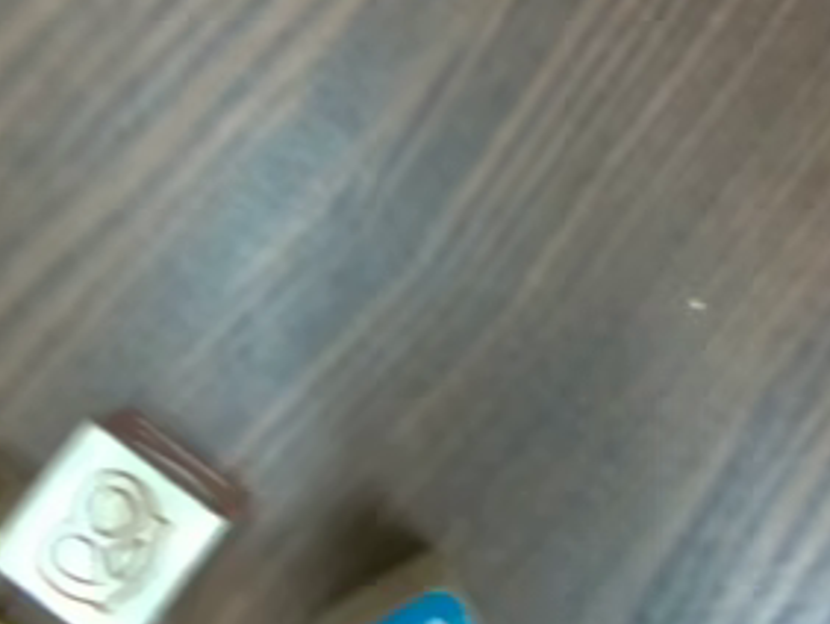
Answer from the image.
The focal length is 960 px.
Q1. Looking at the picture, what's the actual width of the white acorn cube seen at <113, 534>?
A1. 3.0cm

